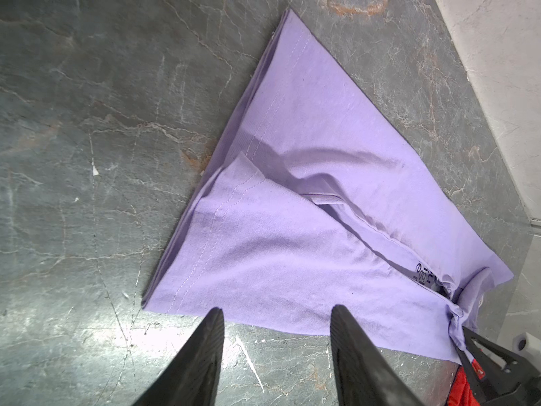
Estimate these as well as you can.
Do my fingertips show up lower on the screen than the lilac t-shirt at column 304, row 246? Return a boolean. True
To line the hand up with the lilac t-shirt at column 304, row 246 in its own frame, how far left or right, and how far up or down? Right by 2.5 cm; down by 3.5 cm
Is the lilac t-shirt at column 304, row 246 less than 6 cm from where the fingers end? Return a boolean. False
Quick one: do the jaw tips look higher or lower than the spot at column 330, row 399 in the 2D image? Higher
